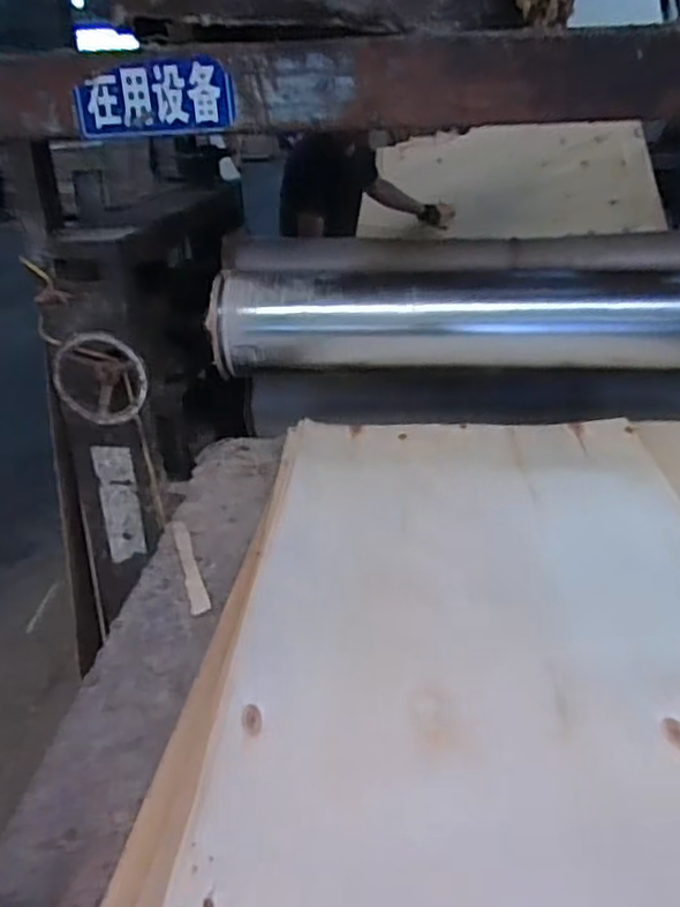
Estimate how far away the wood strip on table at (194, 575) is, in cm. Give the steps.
Opposite edges: (181, 521), (202, 614)
True size: about 15.1 cm
Size in pixels = sqrt((202 - 181)^2 + (614 - 521)^2) = 95 px
Focal length: about 710 px
Depth = focal length * true size / size in pixels = 710 * 15.1 / 95 = 112.9 cm
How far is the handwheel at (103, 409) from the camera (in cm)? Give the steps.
Opposite edges: (52, 377), (148, 377)
True size: about 16.7 cm
Size in pixels = 148 - 52 = 96 px
Depth = focal length * true size / size in pixels = 710 * 16.7 / 96 = 123.5 cm
